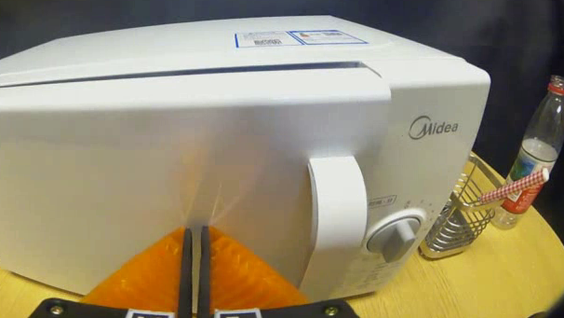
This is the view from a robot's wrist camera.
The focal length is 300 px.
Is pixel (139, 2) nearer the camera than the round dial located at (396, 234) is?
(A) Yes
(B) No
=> (B) No
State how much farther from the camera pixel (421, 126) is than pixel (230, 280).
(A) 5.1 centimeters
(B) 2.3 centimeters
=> (B) 2.3 centimeters
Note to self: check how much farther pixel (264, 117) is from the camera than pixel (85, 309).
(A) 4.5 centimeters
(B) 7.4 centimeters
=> (A) 4.5 centimeters
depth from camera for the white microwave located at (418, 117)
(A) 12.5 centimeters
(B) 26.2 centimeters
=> (A) 12.5 centimeters
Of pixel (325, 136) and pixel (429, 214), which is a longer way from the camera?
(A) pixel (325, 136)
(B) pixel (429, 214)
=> (B) pixel (429, 214)
